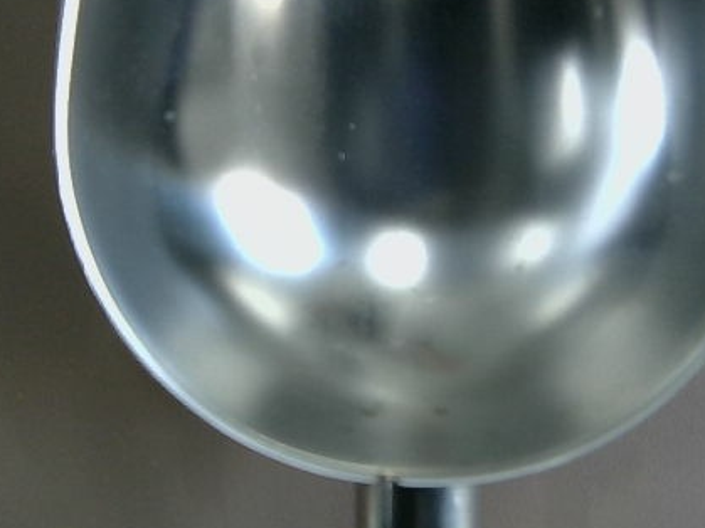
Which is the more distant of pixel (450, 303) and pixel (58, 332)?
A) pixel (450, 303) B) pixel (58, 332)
B
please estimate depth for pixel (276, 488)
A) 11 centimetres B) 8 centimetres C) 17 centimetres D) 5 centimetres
C
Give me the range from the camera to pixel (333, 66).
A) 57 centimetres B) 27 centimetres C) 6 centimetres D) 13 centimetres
D
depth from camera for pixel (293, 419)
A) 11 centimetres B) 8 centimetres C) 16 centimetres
A
